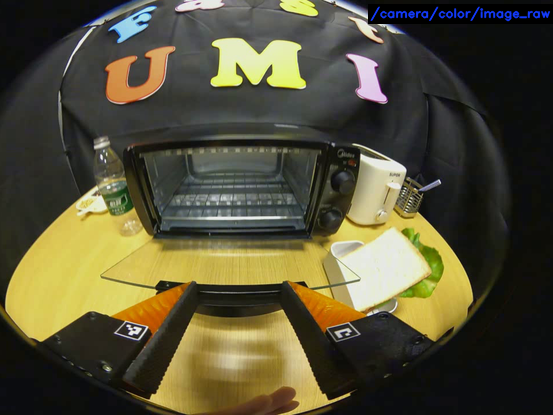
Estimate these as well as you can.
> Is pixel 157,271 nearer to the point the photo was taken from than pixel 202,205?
yes
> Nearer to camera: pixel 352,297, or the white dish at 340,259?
Pixel 352,297 is nearer the lens.
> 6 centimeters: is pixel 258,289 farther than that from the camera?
yes
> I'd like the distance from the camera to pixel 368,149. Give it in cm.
It's roughly 39.5 centimeters from the lens.
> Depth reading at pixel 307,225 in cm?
Close to 29.3 centimeters.
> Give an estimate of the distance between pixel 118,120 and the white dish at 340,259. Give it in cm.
approx 83.1 centimeters
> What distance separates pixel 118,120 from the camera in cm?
It's about 42.3 centimeters away.
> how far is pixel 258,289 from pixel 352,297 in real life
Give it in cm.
About 11.6 centimeters, straight-line.
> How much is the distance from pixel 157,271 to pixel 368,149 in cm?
Looks like 52.0 centimeters.
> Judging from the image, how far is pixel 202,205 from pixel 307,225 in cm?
Close to 19.1 centimeters.
